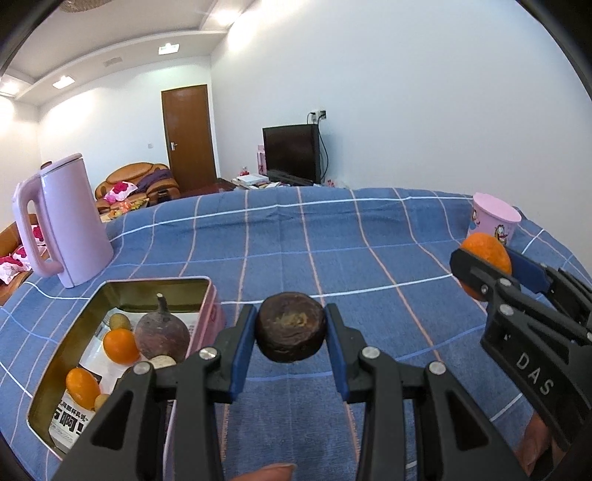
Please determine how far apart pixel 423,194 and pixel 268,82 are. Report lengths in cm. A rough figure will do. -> 219 cm
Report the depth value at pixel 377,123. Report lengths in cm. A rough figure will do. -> 109 cm
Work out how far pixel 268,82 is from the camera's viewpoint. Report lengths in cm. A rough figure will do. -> 179 cm
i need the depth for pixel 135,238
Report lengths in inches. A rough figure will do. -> 14 in
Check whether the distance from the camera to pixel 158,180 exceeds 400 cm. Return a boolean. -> false
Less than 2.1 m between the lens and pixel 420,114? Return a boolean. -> true
